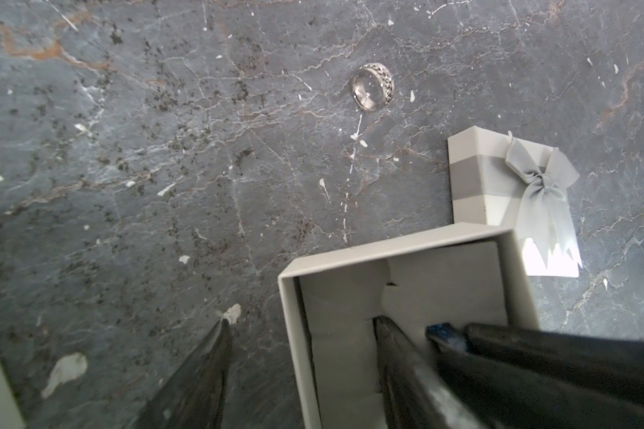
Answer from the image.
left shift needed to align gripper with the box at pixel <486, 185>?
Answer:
no
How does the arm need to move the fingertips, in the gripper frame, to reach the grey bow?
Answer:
12.8 cm right, 1.8 cm up, 5.3 cm forward
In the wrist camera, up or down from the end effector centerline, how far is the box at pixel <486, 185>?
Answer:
3.5 cm up
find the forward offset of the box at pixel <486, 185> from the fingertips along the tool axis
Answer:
5.1 cm
